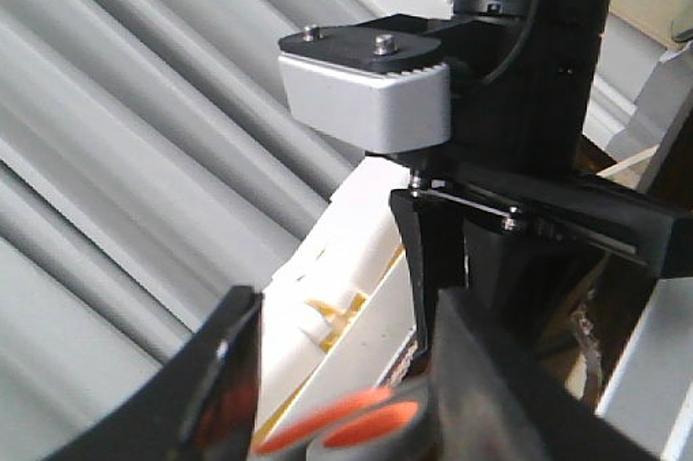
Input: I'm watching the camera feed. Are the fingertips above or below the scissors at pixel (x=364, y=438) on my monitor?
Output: above
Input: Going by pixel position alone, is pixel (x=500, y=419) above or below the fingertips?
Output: below
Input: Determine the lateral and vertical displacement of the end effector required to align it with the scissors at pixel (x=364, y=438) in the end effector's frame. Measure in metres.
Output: right 0.006 and down 0.072
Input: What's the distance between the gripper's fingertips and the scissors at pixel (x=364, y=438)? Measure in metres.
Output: 0.088
